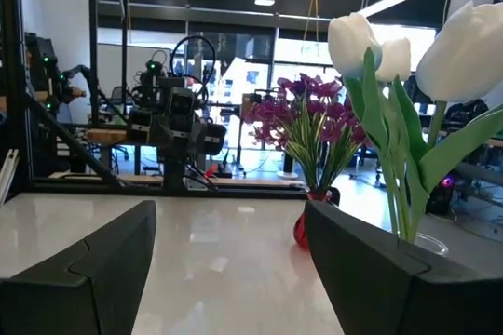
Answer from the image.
Is the green leaf located at <447, 154> to the gripper's left or to its right?
Answer: right
Estimate how far the white flower located at <352, 38> sits to the left or right of the gripper tips.
Answer: right by 93 mm
Along the viewing direction, how far away is the green leaf located at <447, 154>?
Answer: ~188 mm
how far do the fingers have to go forward to get to the white flower located at <352, 38>
Answer: ~137 mm
need the TCP aimed at the white flower located at <352, 38>, camera frame up or down?
Answer: up
